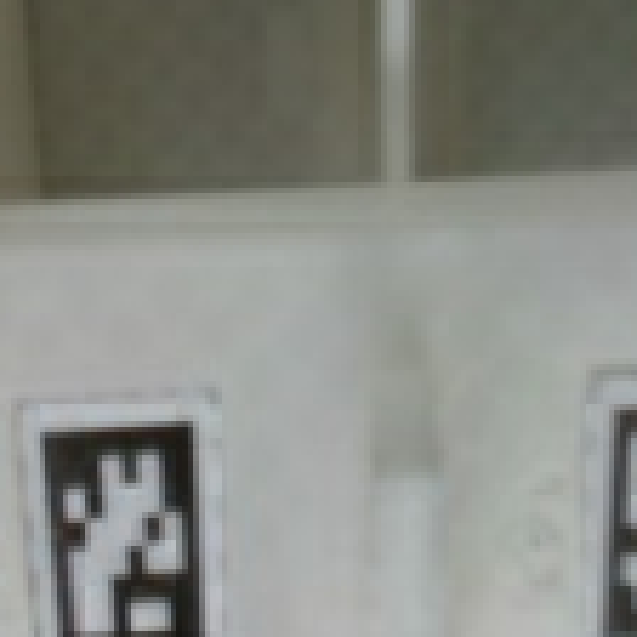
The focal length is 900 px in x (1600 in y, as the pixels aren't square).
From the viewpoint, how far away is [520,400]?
11.3 cm

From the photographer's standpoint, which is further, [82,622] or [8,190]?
[8,190]

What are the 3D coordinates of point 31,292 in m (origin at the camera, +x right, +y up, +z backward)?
(-0.035, 0.002, -0.113)

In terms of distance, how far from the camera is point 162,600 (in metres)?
0.12

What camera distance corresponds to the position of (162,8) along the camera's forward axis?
0.16 metres

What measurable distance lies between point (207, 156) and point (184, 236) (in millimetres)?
55

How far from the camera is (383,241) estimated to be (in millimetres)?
109

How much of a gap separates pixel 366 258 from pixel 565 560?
0.118ft

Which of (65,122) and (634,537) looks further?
(65,122)

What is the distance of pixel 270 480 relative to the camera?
0.386 feet

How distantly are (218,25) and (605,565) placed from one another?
0.277ft

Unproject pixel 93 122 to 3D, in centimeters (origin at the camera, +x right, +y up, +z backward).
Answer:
(-4.0, 2.0, -16.4)

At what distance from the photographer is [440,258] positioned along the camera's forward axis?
109mm

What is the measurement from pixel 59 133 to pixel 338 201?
0.237 ft

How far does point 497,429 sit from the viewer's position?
0.11 m

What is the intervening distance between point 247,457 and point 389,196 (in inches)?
1.05

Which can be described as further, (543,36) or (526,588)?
(543,36)

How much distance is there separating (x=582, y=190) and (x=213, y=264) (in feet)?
0.15

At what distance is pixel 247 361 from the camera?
4.49 inches

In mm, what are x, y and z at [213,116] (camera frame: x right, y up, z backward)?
(-19, 21, -164)

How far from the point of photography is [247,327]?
113 mm
